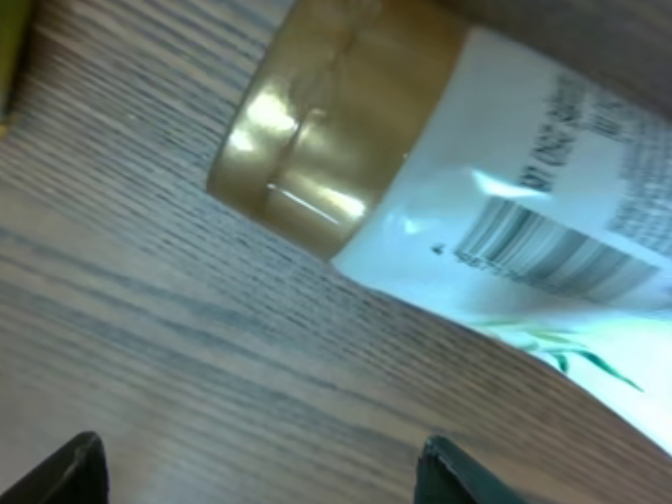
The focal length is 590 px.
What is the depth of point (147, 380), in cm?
20.0
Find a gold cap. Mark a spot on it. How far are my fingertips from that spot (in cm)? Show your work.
Where the fingertips would meet: pixel (258, 468), depth ~ 9.5 cm
Gold cap: pixel (347, 86), depth ~ 9.2 cm
Forward = object depth - fingertip depth = 9.2 - 9.5 = -0.3 cm
Right of the fingertips ~ 1.4 cm
Down from the fingertips ~ -6.0 cm
Total distance = sqrt(forward**2 + right**2 + down**2) = sqrt((-0.3)**2 + 1.4**2 + (-6.0)**2) = 6.2 cm
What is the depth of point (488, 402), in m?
0.164
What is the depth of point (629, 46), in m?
0.111
